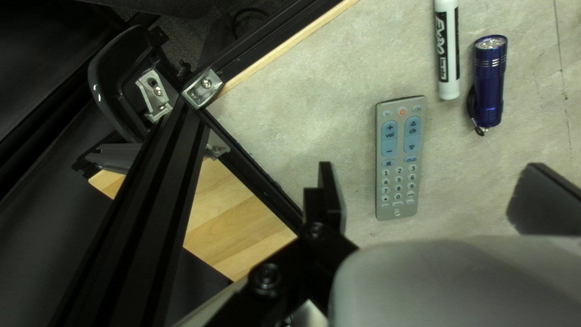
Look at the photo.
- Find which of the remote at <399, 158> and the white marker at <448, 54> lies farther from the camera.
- The remote, I'd say.
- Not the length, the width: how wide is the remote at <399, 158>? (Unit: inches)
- Roughly 1.9 inches.
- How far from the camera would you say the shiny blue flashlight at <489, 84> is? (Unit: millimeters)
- Maybe 296 millimeters.
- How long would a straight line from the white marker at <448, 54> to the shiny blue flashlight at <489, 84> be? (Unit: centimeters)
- Roughly 5.3 centimeters in a straight line.
